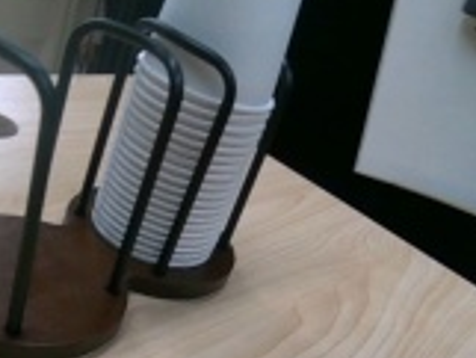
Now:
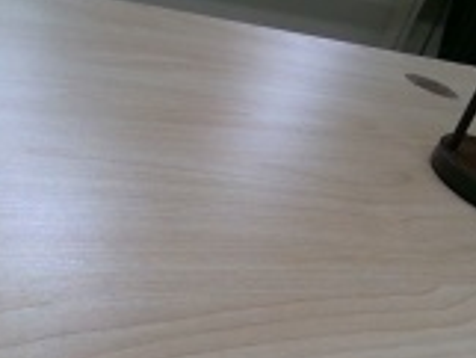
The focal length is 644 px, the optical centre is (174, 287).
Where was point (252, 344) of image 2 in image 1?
out of view
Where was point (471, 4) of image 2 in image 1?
out of view
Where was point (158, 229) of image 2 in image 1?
out of view
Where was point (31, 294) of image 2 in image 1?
out of view
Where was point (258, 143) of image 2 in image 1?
out of view
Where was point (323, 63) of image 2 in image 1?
out of view
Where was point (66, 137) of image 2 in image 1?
out of view
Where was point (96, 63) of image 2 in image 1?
out of view
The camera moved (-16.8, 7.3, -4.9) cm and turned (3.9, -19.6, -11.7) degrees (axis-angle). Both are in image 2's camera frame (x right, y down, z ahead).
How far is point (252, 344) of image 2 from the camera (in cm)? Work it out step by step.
Same point in image 1: out of view, so can't triangulate
Depth ≈ 20.0 cm
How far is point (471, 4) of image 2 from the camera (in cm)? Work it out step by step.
Same point in image 1: out of view, so can't triangulate
Depth ≈ 152.3 cm
